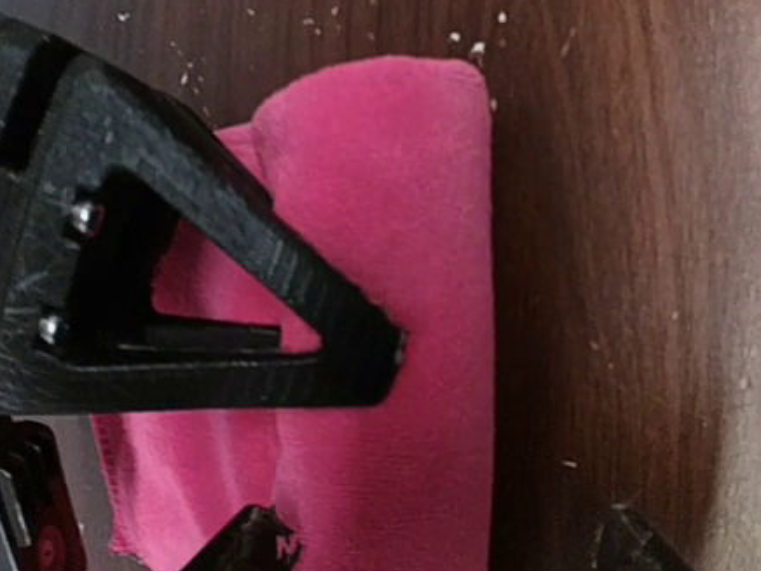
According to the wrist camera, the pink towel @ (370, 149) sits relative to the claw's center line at 2.3 inches up.
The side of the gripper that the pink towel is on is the left.
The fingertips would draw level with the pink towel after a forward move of 1.6 inches.
